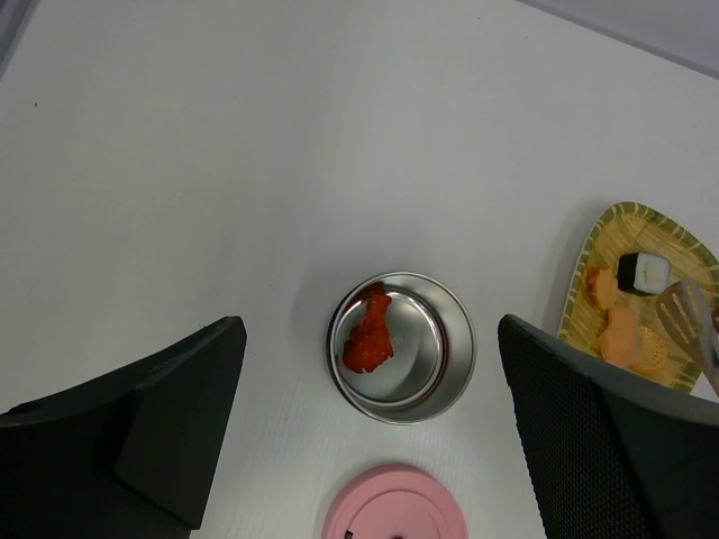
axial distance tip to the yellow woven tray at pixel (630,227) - 25.0 cm.
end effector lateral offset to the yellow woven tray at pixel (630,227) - 27.5 cm to the right.
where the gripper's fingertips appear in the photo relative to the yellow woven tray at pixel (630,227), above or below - Below.
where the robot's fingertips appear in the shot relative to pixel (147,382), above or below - Above.
